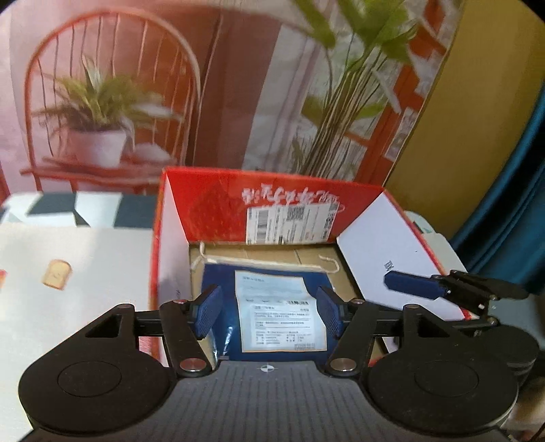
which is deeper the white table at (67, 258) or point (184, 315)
white table at (67, 258)
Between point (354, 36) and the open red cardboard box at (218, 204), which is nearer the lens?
open red cardboard box at (218, 204)
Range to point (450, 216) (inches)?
23.0
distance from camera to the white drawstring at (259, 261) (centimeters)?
33.3
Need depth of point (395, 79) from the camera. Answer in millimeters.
425
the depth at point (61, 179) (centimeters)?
43.7
